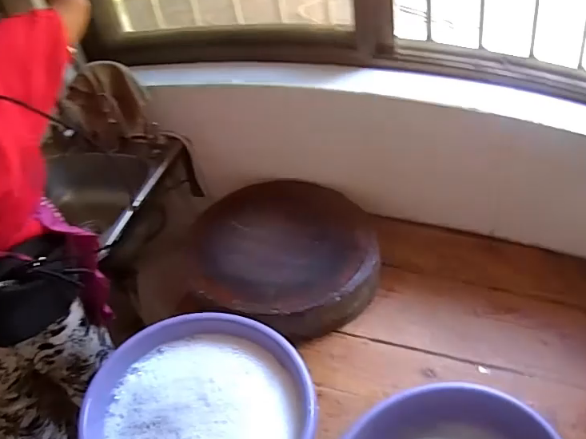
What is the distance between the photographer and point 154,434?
661 millimetres

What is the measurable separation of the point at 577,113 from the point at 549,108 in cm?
7.3

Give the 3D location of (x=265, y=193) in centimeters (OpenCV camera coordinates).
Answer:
(-6.2, -5.9, 109.9)

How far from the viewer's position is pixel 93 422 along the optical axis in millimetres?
642

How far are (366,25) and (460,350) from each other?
0.667 metres

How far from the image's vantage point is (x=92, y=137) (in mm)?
1139

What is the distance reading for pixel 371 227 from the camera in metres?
0.984

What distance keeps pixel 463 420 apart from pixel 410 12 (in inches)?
35.05

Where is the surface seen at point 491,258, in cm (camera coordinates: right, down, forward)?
(41.8, 7.0, 98.0)

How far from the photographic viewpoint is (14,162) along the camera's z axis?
2.177 feet

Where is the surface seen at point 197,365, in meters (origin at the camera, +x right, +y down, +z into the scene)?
(-0.149, 0.224, 0.731)

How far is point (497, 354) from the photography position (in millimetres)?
816

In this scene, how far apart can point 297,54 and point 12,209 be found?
0.659 m

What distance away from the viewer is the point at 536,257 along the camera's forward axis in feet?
3.172

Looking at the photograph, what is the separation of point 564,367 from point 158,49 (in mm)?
1059

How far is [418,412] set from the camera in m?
0.618

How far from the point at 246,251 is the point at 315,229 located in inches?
5.68

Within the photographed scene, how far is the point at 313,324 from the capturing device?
847mm
